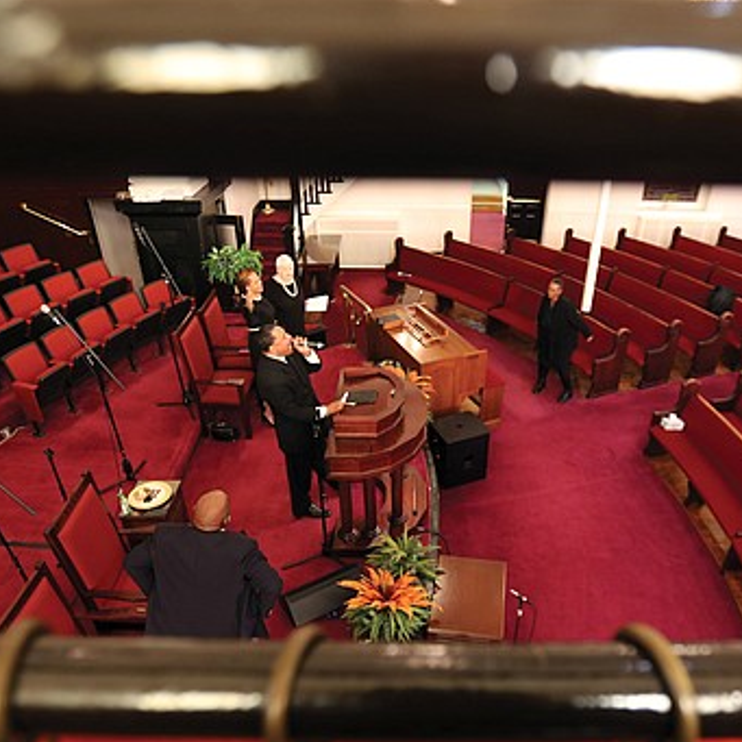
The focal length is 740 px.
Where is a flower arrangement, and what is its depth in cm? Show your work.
Pixel: (392, 590)
Endpoints: (371, 640), (418, 538)
Apparent size = √((418 - 371)² + (640 - 538)²) = 112 px
Physical size ≈ 70.6 cm
Depth = focal length · physical size / apparent size = 740 · 70.6 / 112 = 466.5 cm
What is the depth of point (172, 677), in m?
1.480
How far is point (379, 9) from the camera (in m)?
1.229
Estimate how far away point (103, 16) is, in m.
1.223
